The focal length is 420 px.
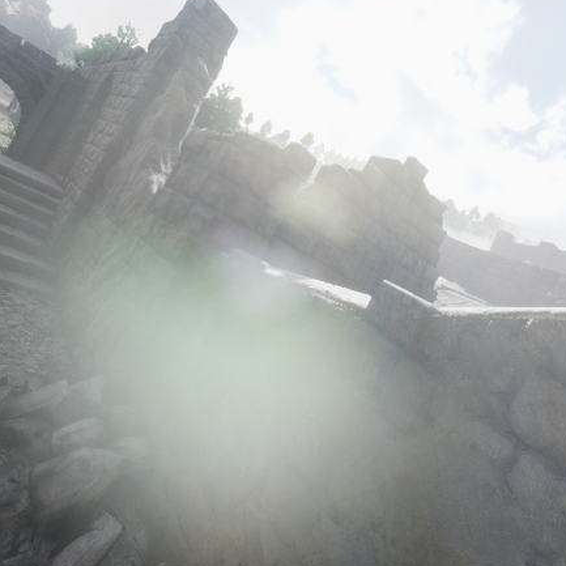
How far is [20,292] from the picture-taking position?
8624 millimetres

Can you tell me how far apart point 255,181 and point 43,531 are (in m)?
4.31

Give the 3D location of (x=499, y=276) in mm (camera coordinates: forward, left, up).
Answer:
(22340, -11680, 462)

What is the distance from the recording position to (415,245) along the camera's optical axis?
903cm

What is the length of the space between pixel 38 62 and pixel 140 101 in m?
7.44

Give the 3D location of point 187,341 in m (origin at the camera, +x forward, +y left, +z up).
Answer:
(5.22, 1.15, -0.68)

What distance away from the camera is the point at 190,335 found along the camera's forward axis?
5223mm

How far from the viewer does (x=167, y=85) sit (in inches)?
362

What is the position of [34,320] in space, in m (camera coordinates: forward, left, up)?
(7.90, 4.55, -0.64)

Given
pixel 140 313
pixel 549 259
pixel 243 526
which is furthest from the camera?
pixel 549 259

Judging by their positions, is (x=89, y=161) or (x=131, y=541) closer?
(x=131, y=541)

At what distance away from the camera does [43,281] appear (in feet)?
31.1

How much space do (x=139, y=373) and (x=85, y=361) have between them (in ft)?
3.46

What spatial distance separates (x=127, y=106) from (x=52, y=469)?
828 cm

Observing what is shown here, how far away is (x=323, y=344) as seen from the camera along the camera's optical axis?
378cm

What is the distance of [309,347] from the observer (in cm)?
387

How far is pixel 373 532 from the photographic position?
2.99 meters

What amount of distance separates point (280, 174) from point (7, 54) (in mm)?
14368

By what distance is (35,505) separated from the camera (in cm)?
410

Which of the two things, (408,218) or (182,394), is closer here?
(182,394)

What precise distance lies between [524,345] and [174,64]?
9.68 meters

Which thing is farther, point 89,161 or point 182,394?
point 89,161

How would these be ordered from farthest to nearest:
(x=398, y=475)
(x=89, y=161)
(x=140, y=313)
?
(x=89, y=161)
(x=140, y=313)
(x=398, y=475)
